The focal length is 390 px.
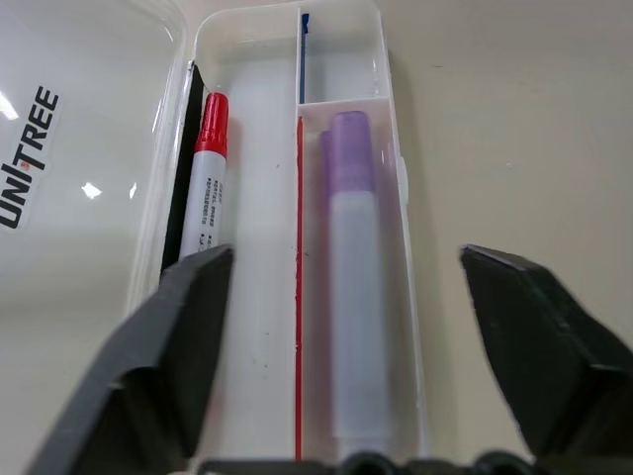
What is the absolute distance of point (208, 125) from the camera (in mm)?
158

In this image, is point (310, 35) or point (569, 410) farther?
point (310, 35)

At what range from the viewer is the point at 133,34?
0.555 feet

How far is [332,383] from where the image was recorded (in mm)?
116

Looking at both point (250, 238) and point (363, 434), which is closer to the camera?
point (363, 434)

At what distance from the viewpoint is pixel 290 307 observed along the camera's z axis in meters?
0.135

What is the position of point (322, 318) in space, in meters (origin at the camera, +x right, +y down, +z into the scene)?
(0.002, 0.027, 0.132)

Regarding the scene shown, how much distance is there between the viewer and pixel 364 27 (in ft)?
0.605

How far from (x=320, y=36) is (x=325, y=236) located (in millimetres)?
103

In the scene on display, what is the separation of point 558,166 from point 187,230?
0.463 ft

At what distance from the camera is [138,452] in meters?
0.064

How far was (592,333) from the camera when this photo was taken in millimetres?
65

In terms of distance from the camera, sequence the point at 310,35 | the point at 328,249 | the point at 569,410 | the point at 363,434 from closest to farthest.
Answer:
the point at 569,410, the point at 363,434, the point at 328,249, the point at 310,35

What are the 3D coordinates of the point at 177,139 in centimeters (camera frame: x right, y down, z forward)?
(-5.6, -4.0, 15.7)

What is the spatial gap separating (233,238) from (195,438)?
0.081m

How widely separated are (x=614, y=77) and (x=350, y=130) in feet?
0.379

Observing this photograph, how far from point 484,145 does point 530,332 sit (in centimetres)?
10.1

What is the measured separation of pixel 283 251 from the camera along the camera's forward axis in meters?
0.144

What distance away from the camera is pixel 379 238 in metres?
0.141

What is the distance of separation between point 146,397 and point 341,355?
0.208ft

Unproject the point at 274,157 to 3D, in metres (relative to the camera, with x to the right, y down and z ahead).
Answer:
(-0.017, -0.033, 0.161)

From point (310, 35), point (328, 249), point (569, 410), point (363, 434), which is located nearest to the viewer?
point (569, 410)

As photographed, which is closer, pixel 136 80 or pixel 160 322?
pixel 160 322
